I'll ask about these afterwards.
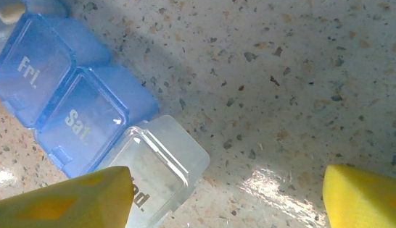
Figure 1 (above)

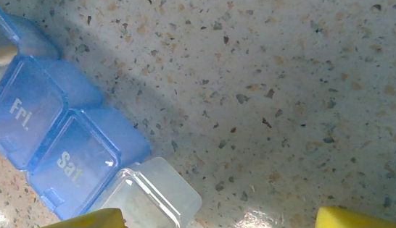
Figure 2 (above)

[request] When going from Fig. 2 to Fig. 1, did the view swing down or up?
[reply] down
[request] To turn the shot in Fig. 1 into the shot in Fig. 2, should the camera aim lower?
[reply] no
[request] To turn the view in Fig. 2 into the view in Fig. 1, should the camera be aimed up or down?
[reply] down
